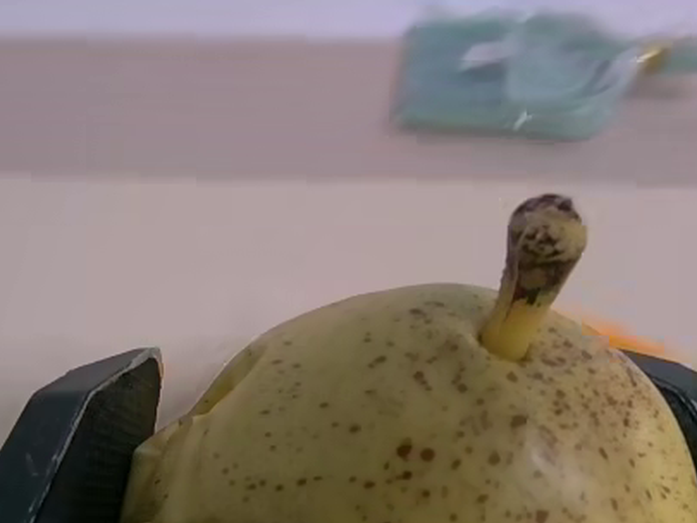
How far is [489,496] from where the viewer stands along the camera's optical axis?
56 millimetres

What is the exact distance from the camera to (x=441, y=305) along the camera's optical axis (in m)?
0.071

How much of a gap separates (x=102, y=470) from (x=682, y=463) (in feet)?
0.194

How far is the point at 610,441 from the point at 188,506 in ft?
0.132

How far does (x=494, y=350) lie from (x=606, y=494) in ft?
0.052

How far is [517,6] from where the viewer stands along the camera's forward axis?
0.494m

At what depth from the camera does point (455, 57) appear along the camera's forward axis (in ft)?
1.476

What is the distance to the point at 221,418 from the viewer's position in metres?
0.070

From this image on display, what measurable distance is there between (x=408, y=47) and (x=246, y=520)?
0.456 meters

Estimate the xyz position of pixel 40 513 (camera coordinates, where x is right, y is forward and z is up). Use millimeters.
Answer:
(-27, 57, -22)

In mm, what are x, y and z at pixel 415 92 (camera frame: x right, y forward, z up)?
(40, 423, 102)

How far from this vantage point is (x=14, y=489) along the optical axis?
59 mm

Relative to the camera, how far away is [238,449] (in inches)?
2.55

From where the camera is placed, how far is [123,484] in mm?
74

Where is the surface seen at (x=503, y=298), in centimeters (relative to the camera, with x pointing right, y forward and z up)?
(1.4, 6.4, -0.4)

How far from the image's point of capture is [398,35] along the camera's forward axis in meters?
0.500

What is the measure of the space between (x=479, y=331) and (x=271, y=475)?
0.080 feet
